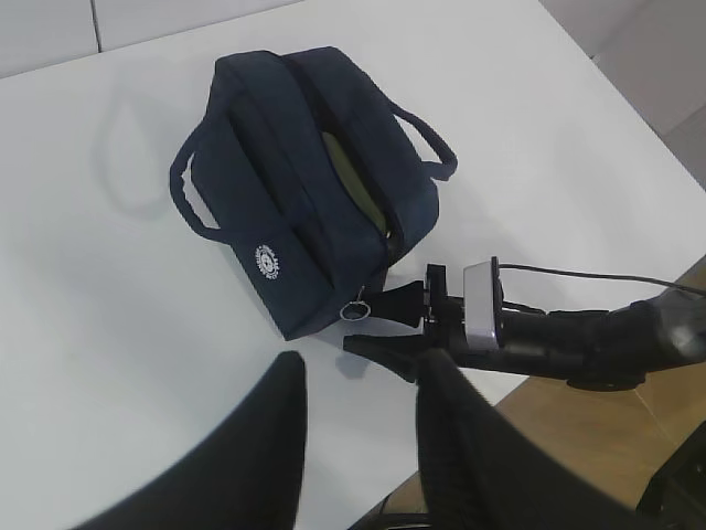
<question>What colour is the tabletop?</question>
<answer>White</answer>
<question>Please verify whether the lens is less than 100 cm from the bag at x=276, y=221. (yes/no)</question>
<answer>yes</answer>
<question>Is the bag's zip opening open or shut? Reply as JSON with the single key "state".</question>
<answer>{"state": "open"}</answer>
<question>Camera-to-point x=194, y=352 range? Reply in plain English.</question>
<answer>The camera is separated from point x=194, y=352 by 53 cm.</answer>
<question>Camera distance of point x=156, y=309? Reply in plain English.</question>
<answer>Measured from the camera, point x=156, y=309 is 53 cm away.</answer>
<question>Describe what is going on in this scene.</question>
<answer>A dark navy bag with handles lies on a white table. A black robotic gripper reaches in from the right, with its fingers next to the zip pull at one end of the bag. The dark, blurry fingers of the gripper nearest the camera show at the bottom, and a brown floor is visible beyond the table.</answer>
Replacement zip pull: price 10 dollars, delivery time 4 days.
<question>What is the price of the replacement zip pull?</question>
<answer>10 dollars</answer>
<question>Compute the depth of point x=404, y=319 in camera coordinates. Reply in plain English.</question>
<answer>The distance from the camera to point x=404, y=319 is 50 cm.</answer>
